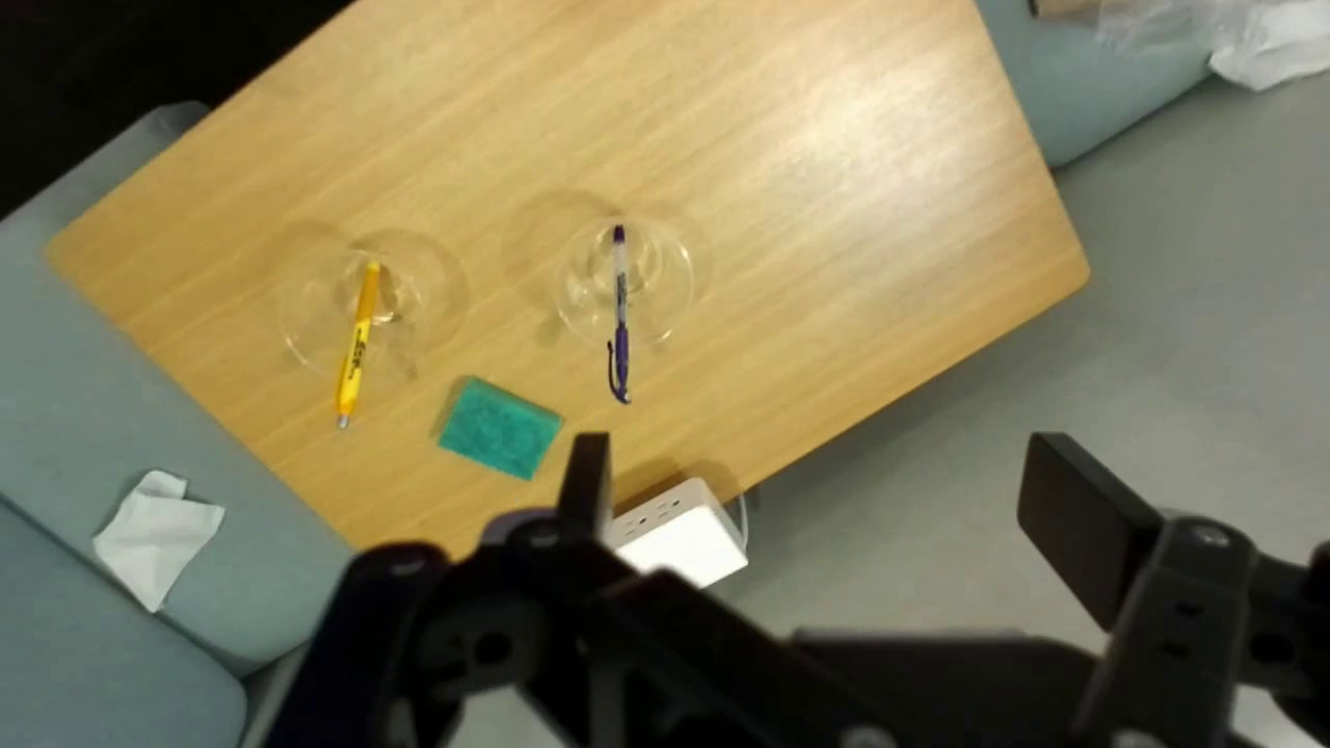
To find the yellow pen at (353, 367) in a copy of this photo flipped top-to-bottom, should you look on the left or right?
Left.
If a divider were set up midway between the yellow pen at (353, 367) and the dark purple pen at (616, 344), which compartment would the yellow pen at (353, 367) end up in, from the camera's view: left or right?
Left.
